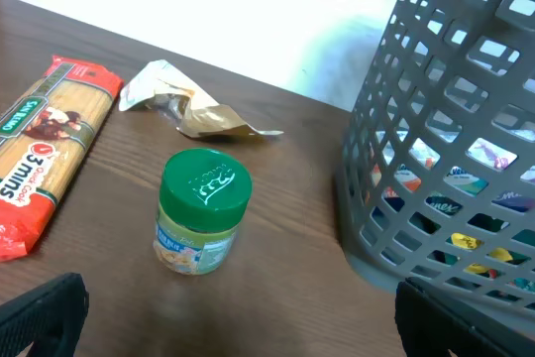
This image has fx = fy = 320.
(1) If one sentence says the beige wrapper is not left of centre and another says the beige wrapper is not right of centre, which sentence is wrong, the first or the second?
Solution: the first
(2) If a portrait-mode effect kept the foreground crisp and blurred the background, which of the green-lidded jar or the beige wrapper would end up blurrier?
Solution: the beige wrapper
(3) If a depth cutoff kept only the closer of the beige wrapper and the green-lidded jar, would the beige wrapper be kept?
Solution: no
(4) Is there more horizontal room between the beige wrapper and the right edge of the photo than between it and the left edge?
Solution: yes
